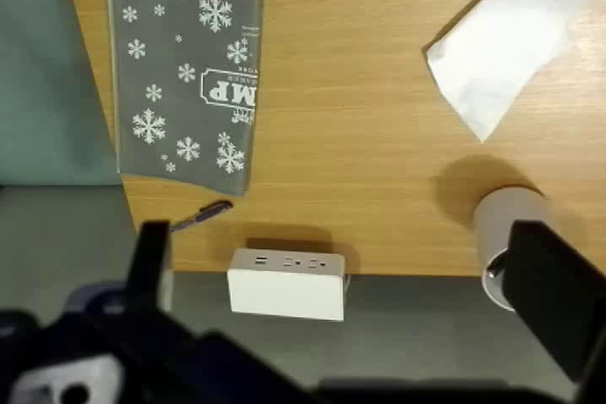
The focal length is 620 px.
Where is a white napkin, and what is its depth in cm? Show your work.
Location: (507, 38)
Endpoints: (472, 9), (541, 67)
Size in pixels = √((541 − 472)² + (67 − 9)²) = 90 px
Real size ≈ 9.7 cm
Distance = focal length × real size / size in pixels = 620 × 9.7 / 90 = 66.8 cm
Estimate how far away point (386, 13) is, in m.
0.648
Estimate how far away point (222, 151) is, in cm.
74.8
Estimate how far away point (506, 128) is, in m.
0.686
